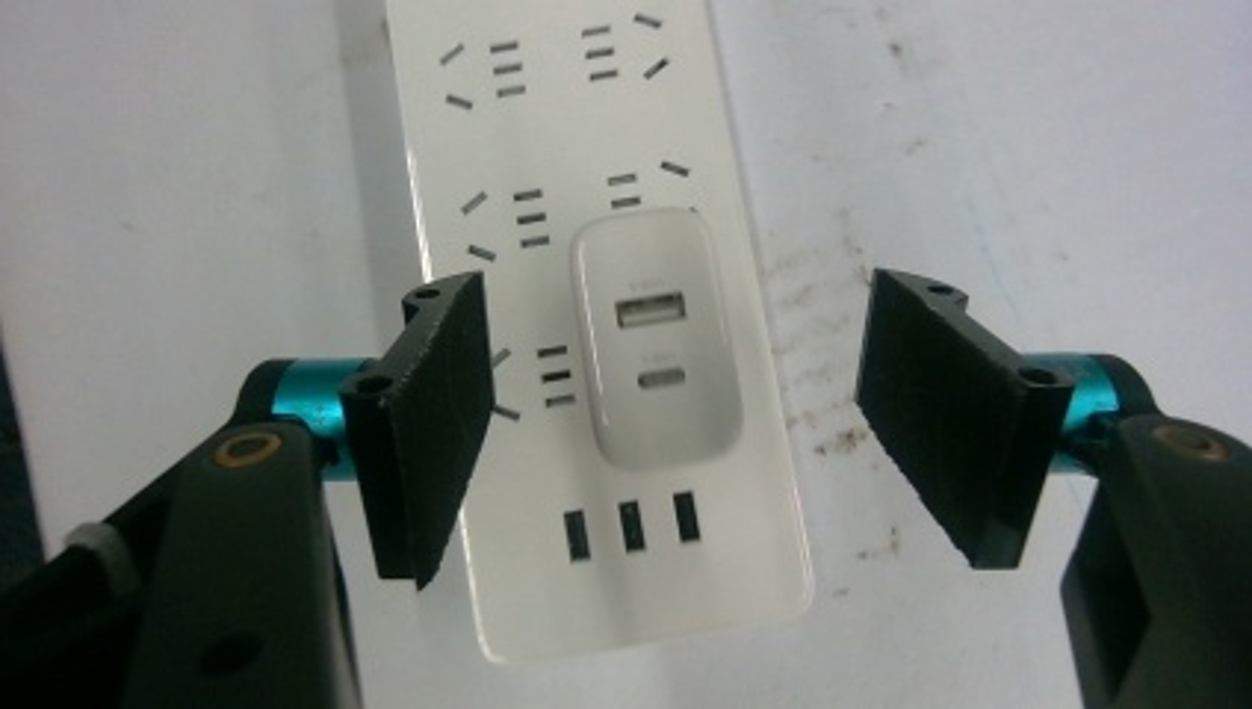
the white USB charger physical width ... 1.4 inches.
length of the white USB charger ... 2.6 inches.
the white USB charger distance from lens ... 6.5 inches.
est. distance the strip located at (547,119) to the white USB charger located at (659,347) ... 2.7 inches.
